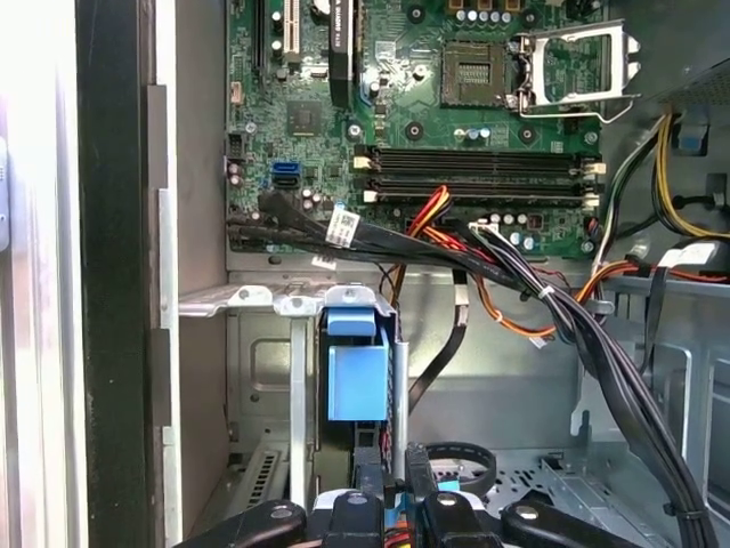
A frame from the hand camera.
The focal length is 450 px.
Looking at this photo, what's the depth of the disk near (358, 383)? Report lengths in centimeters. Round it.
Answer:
The camera is 16cm from the disk near (358, 383).
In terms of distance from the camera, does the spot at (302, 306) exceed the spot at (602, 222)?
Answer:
No
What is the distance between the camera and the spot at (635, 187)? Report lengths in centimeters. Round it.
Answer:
The spot at (635, 187) sits about 31cm away.
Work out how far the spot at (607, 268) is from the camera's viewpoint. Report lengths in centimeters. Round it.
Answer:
Roughly 28cm from the viewpoint.
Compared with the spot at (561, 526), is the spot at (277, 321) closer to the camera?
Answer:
No
